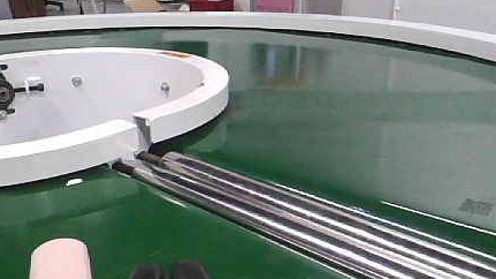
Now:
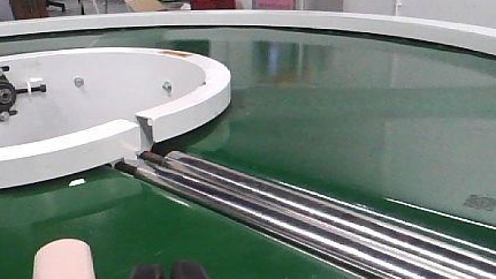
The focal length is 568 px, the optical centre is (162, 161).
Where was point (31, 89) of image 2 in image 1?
[29, 88]
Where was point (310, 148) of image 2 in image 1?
[307, 150]
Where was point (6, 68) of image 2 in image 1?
[4, 67]
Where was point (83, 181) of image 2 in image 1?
[80, 181]
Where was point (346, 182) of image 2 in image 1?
[343, 185]
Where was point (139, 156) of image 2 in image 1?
[137, 156]
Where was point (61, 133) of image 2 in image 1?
[58, 132]
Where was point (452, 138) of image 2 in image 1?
[449, 143]
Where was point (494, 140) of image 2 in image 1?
[490, 144]
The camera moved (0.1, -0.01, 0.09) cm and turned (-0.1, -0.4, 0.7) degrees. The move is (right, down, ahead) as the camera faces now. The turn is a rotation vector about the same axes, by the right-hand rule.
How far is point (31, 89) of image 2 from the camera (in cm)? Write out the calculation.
Same point in image 1: (29, 88)
Lens distortion: small
Without the rotation = (29, 88) rotated by (0.1, 0.4, -0.7) degrees = (32, 89)
Shift in x = 32 − 31 = 1 px, too small to triangulate
Depth by eye ≈ 111.2 cm
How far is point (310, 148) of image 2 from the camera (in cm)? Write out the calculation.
Same point in image 1: (307, 150)
Lens distortion: small
Without the rotation = (307, 150) rotated by (0.1, 0.4, -0.7) degrees = (311, 147)
Shift in x = 311 − 310 = 1 px, too small to triangulate
Depth by eye ≈ 67.9 cm
